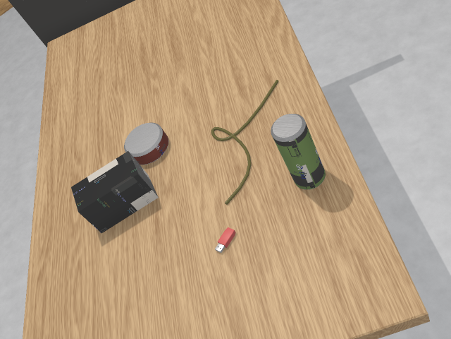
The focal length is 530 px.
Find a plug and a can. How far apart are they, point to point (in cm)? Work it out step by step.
Plug: pixel (225, 239), depth ≈ 85.0 cm
Can: pixel (298, 151), depth ≈ 78.0 cm
Gap in the image plane ≈ 17.6 cm
Depth gap = 85.0 − 78.0 = 7.0 cm
Distance = √(gap in the image plane² + depth gap²) = √(17.6² + 7.0²) = 18.9 cm
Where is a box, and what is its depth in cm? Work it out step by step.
Pixel: (113, 192)
Edges: (80, 213), (146, 172)
Size in the image = √((146 − 80)² + (213 − 172)²) = 78 px
Actual size ≈ 13.7 cm
Distance = focal length × actual size / size in the image = 530 × 13.7 / 78 = 93.1 cm
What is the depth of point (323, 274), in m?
0.76
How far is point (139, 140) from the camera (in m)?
1.03
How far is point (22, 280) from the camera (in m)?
1.86
